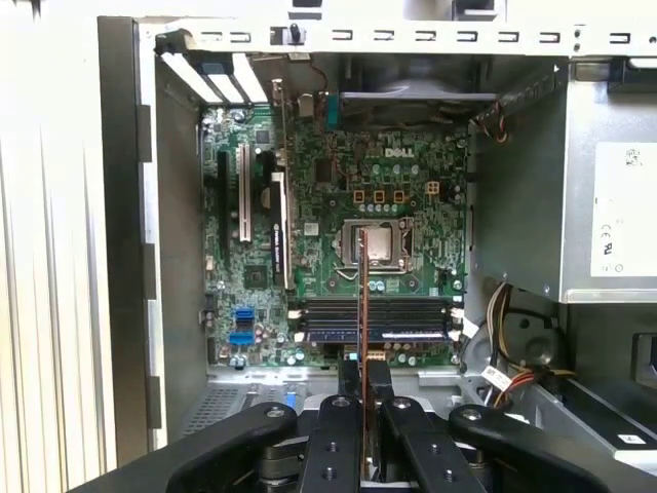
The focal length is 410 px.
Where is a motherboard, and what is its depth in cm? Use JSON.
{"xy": [293, 187], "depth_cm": 32.6}
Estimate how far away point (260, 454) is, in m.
0.101
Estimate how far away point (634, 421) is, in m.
0.282
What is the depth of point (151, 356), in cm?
23.3
